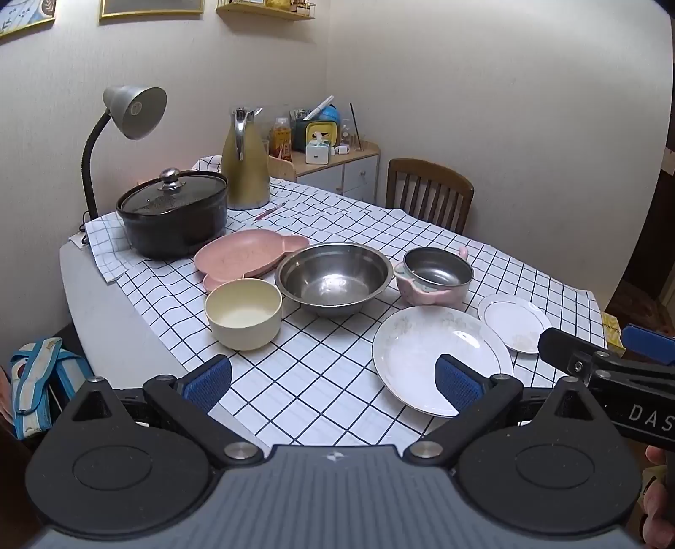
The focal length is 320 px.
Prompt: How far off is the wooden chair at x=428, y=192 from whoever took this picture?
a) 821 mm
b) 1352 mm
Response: b) 1352 mm

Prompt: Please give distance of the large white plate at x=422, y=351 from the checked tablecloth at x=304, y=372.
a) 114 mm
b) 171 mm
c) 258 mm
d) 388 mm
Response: b) 171 mm

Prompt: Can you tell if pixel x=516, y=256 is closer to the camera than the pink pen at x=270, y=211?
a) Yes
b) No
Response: b) No

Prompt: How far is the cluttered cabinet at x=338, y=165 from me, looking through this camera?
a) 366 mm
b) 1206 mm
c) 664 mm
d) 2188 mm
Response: b) 1206 mm

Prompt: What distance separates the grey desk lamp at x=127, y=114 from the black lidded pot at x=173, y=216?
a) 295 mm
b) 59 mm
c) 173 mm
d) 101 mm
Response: a) 295 mm

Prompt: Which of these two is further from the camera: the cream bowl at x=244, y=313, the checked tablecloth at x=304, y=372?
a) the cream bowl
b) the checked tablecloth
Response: a) the cream bowl

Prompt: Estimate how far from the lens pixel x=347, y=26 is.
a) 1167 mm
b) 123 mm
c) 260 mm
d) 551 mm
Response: a) 1167 mm

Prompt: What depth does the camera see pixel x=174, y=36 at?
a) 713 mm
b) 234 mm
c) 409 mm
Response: a) 713 mm

